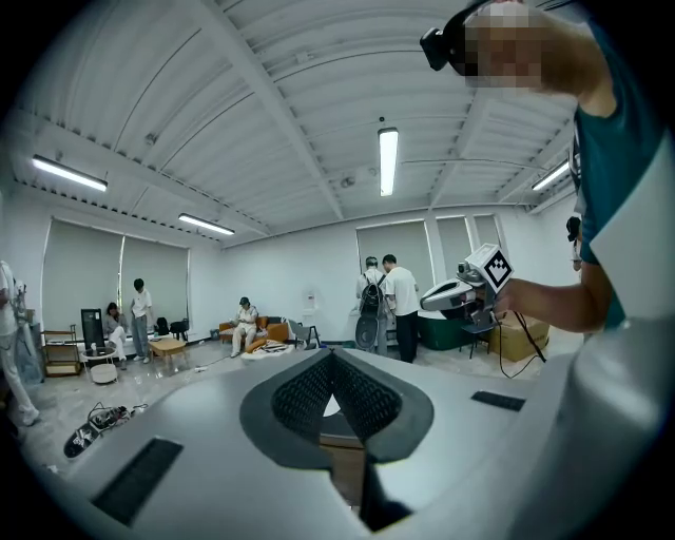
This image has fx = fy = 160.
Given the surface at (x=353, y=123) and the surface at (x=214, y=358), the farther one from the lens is the surface at (x=214, y=358).
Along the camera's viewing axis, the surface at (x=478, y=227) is 3.05 m out.
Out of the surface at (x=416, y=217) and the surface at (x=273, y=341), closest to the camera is the surface at (x=273, y=341).
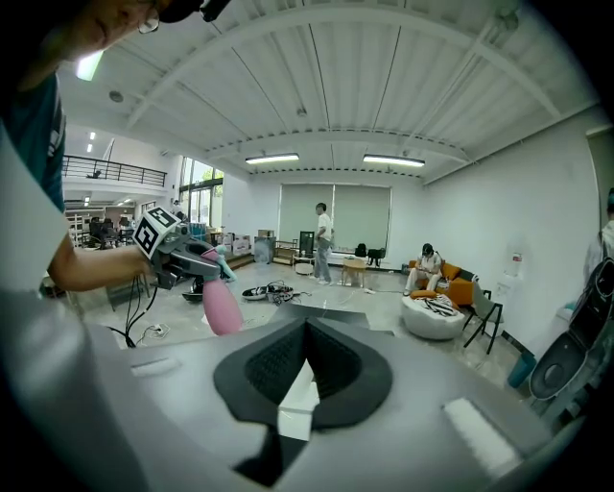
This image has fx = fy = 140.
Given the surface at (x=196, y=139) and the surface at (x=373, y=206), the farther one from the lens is the surface at (x=373, y=206).
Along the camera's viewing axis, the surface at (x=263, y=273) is 3.73 m out.
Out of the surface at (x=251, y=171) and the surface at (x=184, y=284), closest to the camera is the surface at (x=184, y=284).
